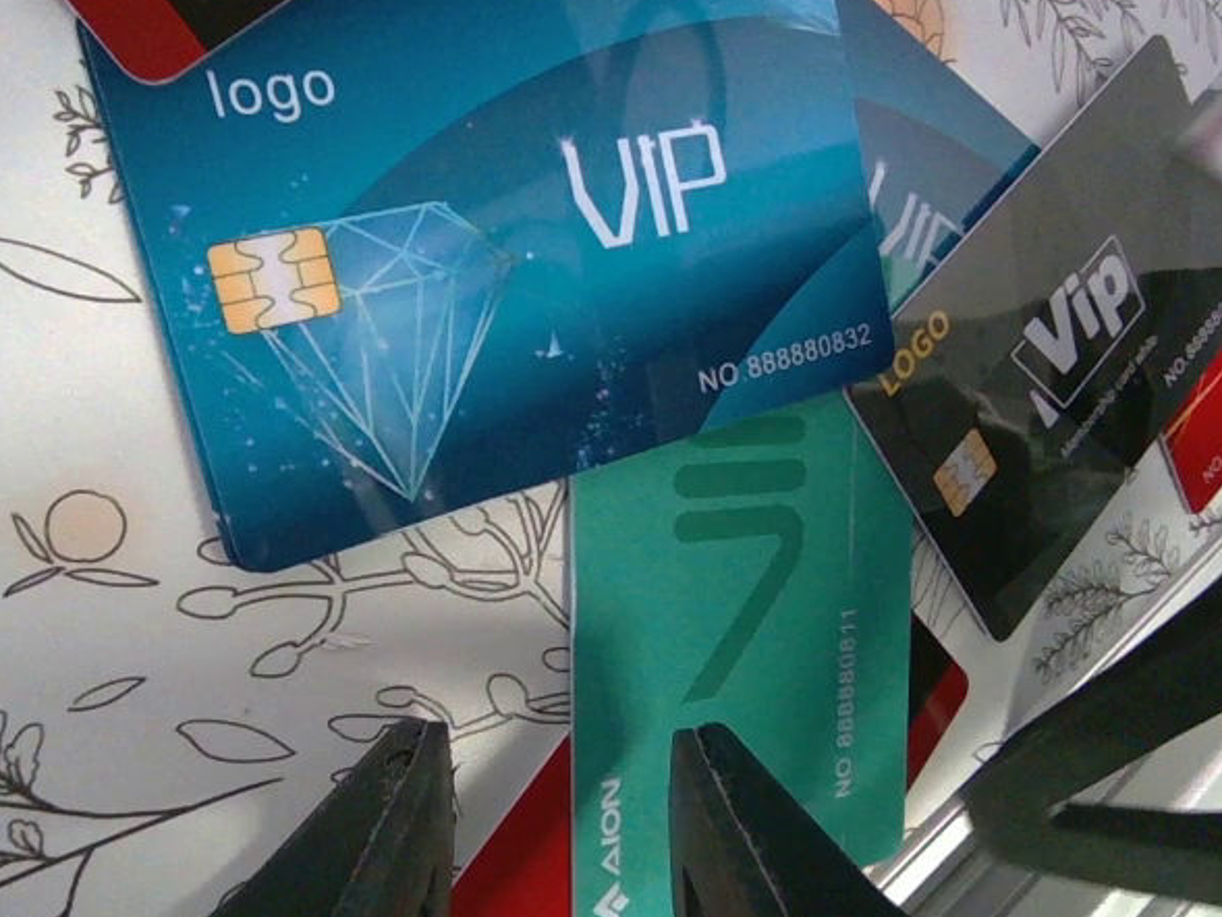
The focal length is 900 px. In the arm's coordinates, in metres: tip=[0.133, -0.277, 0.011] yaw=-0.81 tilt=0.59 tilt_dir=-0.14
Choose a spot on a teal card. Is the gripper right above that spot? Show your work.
Teal card: at (743, 617)
Where the gripper would land: (528, 741)
Offset right in the image ≈ 0.029 m
Offset up in the image ≈ 0.011 m
Image right, in the arm's axes = (cos(yaw), sin(yaw)) = (cos(-0.81), sin(-0.81)) = (0.689, -0.724)
Image up, in the arm's axes = (-sin(yaw), cos(yaw)) = (0.724, 0.689)
Move = offset right × image right + offset up × image up = 0.029 × (0.689, -0.724) + 0.011 × (0.724, 0.689) = (0.028, -0.013) m
New position = tip + move = (0.133, -0.277) + (0.028, -0.013) = (0.161, -0.290) m
Length of the move = √(0.028² + (-0.013)²) = 0.031 m
Lined up (within 0.02 m)? 0.031 ≥ 0.02, so no
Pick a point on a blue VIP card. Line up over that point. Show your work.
Blue VIP card: at (494, 243)
Where the gripper would land: (528, 741)
Offset right in the image ≈ -0.003 m
Offset up in the image ≈ 0.056 m
Image right, in the arm's axes = (cos(yaw), sin(yaw)) = (cos(-0.81), sin(-0.81)) = (0.689, -0.724)
Image up, in the arm's axes = (-sin(yaw), cos(yaw)) = (0.724, 0.689)
Move = offset right × image right + offset up × image up = -0.003 × (0.689, -0.724) + 0.056 × (0.724, 0.689) = (0.038, 0.041) m
New position = tip + move = (0.133, -0.277) + (0.038, 0.041) = (0.171, -0.236) m
Length of the move = √(0.038² + 0.041²) = 0.056 m
Lined up before the move (within 0.02 m)? 0.056 ≥ 0.02, so no
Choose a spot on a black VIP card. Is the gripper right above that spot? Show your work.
Black VIP card: at (1075, 368)
Where the gripper would land: (528, 741)
Offset right in the image ≈ 0.093 m
Offset up in the image ≈ 0.041 m
Image right, in the arm's axes = (cos(yaw), sin(yaw)) = (cos(-0.81), sin(-0.81)) = (0.689, -0.724)
Image up, in the arm's axes = (-sin(yaw), cos(yaw)) = (0.724, 0.689)
Move = offset right × image right + offset up × image up = 0.093 × (0.689, -0.724) + 0.041 × (0.724, 0.689) = (0.094, -0.039) m
New position = tip + move = (0.133, -0.277) + (0.094, -0.039) = (0.227, -0.316) m
Length of the move = √(0.094² + (-0.039)²) = 0.102 m
Lined up (within 0.02 m)? 0.102 ≥ 0.02, so no
